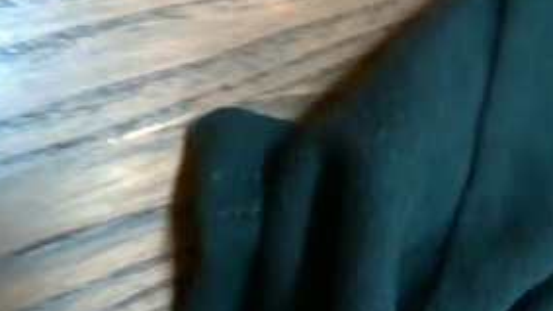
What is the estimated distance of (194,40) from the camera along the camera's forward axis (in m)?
0.11

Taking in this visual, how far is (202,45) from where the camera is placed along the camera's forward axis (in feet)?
0.35

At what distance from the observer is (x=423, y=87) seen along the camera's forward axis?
0.401 ft

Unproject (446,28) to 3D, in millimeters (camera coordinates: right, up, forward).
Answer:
(35, 26, 129)

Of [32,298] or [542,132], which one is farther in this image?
[542,132]

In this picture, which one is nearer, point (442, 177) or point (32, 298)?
point (32, 298)

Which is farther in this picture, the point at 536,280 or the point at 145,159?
the point at 536,280

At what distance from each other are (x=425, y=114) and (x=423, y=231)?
2.3cm

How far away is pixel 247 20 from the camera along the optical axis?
11.3 cm

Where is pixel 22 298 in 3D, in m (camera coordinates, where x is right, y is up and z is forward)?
(-0.034, -0.020, 0.090)

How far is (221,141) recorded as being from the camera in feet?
0.35

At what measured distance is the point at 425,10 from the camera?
0.14m

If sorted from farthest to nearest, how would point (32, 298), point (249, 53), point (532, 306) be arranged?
point (532, 306) > point (249, 53) > point (32, 298)

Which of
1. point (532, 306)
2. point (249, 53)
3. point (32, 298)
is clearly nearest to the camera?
point (32, 298)

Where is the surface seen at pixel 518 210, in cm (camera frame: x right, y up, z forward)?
(5.3, -1.2, 13.3)

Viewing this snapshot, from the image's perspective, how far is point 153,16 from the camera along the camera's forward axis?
0.343 feet

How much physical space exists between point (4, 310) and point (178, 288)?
0.02 metres

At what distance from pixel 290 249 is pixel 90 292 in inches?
1.26

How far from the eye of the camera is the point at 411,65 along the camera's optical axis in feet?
0.41

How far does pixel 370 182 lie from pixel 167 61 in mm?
39

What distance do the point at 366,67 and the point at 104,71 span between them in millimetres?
51

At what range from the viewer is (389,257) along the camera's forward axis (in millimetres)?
108
